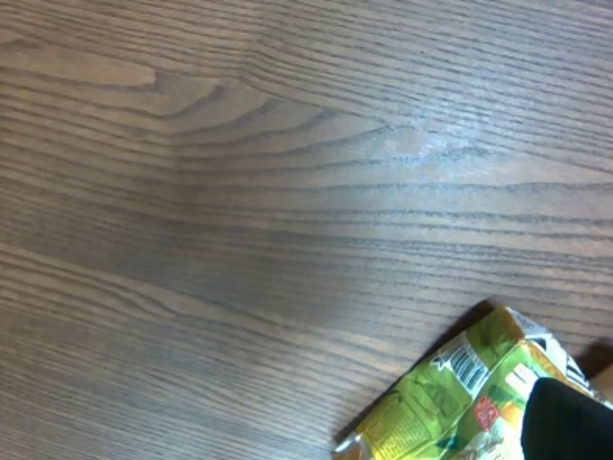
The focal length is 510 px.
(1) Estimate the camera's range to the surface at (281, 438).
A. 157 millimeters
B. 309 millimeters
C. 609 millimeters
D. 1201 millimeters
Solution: B
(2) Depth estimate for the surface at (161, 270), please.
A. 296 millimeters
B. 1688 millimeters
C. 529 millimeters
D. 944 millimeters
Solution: A
